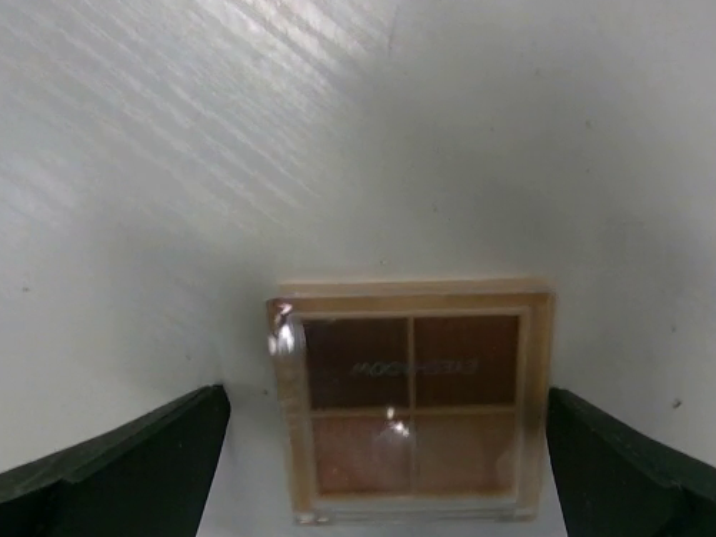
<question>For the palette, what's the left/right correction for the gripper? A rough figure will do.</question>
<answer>8 mm right</answer>
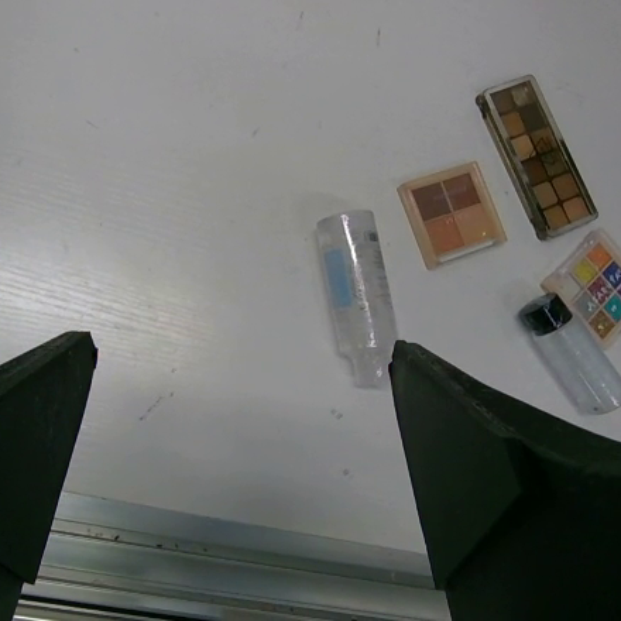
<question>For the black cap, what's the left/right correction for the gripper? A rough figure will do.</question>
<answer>212 mm right</answer>
